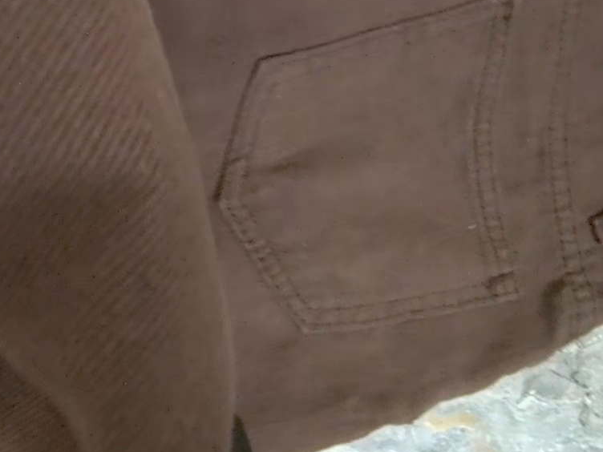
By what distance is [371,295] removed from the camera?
0.247m

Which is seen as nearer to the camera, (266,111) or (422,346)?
(266,111)

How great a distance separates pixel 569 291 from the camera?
11.32 inches

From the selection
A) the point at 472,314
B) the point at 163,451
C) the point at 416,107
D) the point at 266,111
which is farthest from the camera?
the point at 472,314

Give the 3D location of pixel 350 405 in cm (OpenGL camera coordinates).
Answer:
(1.7, -6.9, -25.1)

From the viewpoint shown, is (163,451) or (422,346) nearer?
(163,451)

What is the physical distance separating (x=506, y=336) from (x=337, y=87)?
134 mm

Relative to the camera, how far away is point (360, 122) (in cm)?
23.4

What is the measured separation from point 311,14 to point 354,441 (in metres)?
0.184

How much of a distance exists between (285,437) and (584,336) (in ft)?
0.567

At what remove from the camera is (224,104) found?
0.696ft

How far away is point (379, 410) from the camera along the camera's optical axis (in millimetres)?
256

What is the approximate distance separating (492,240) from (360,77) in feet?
0.312

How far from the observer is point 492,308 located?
0.274 metres

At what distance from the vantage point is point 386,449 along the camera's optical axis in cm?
28.6

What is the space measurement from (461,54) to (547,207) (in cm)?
8.1

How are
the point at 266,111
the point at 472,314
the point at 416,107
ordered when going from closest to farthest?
the point at 266,111
the point at 416,107
the point at 472,314

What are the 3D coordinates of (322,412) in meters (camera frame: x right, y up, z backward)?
(0.006, -0.072, -0.247)

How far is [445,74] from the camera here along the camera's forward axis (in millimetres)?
243

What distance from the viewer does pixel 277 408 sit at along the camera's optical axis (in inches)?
9.41

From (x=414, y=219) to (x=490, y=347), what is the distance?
6.7 cm

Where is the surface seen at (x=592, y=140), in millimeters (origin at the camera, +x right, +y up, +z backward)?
(131, 40, -281)

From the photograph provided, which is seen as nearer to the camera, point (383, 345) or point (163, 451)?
point (163, 451)
